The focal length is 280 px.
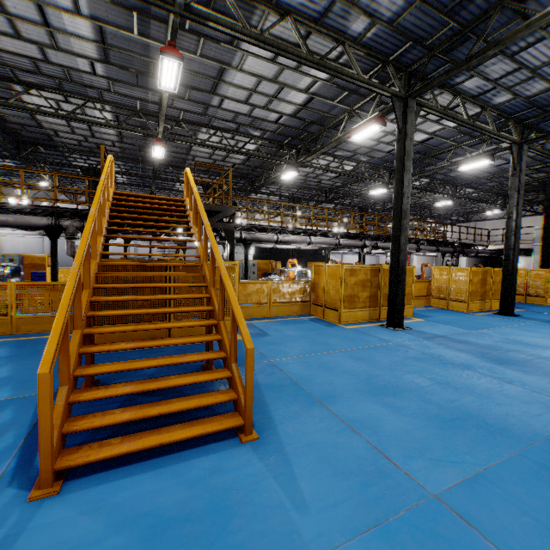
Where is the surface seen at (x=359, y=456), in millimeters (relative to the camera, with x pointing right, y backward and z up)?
(1023, -3324, -2197)

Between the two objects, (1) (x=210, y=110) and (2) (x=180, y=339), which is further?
(1) (x=210, y=110)

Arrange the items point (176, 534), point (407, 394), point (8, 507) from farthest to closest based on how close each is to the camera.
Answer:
point (407, 394)
point (8, 507)
point (176, 534)

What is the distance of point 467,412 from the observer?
4383 mm

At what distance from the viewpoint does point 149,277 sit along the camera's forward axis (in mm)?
7457

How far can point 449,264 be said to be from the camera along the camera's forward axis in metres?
21.6

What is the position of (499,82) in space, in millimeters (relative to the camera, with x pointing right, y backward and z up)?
(8351, -10219, 7169)

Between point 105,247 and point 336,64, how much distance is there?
382 inches

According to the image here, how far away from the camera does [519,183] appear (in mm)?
12766

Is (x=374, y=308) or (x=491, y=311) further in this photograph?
(x=491, y=311)

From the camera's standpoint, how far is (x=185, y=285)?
550 cm

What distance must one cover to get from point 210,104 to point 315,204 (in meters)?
17.3

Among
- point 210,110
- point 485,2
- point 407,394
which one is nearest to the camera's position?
point 407,394

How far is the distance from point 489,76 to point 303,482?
13.9 metres

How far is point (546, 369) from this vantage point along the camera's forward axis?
633cm

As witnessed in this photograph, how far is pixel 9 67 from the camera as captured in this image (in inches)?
397

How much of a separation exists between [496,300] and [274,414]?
16028 mm

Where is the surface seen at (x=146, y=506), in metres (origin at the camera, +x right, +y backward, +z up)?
(-1.21, -2.58, -2.17)

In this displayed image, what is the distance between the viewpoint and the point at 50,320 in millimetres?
8188

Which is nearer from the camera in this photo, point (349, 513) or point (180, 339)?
point (349, 513)

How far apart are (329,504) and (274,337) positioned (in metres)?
5.72

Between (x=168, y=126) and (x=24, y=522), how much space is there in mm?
15865

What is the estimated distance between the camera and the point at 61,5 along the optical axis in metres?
7.60
